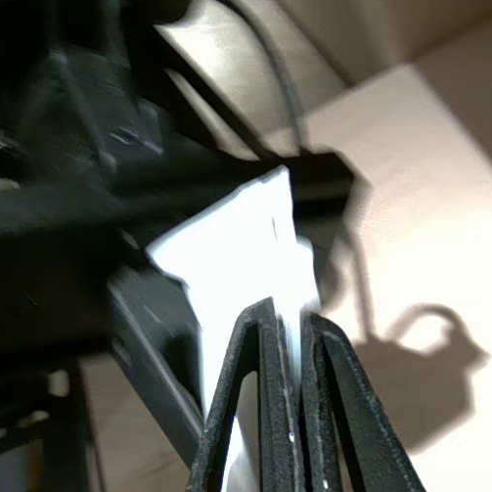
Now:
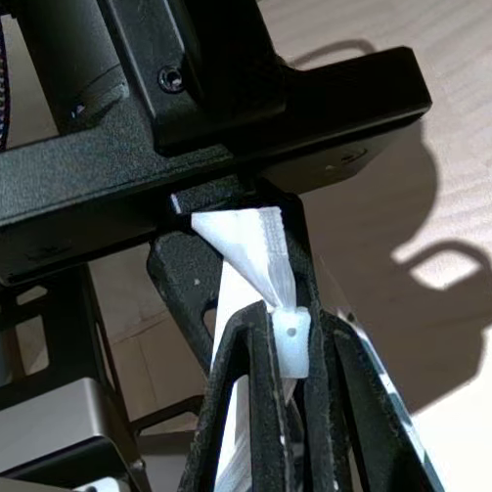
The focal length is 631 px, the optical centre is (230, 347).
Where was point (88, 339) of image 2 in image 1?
[78, 458]
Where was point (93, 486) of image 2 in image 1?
out of view
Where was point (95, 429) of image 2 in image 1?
out of view
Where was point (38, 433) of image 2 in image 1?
out of view
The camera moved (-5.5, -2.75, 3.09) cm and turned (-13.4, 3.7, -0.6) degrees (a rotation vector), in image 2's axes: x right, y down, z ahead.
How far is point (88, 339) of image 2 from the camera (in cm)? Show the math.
Match in image 1: (78, 458)
Lens distortion: small
Corrected for the turn = (78, 458) rotated by (13.4, -3.7, 0.6) degrees = (36, 308)
Parallax in x = 36 - 88 = -52 px
Pixels from centre = 36 - 230 = -194 px
Depth = (focal length * move right - pixels from centre * move ahead) / parallax = (631 * (-5.5) - (-194) * 3.09) / (-52) = (-3470.5 - (-599.46)) / (-52) = -2871.04 / (-52) = 55.2 cm
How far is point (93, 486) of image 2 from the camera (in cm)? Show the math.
Match in image 1: out of view, so can't triangulate
Depth ≈ 49.9 cm
